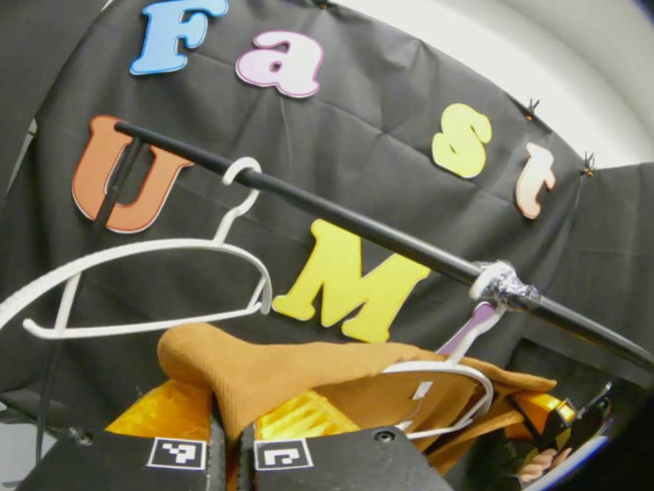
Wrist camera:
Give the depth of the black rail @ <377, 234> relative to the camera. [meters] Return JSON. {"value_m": 0.223}
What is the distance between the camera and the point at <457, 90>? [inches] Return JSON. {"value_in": 29.4}
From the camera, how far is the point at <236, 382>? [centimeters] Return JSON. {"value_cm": 10.1}
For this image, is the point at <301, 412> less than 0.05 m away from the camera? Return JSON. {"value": false}
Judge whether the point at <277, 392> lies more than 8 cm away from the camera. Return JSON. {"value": true}
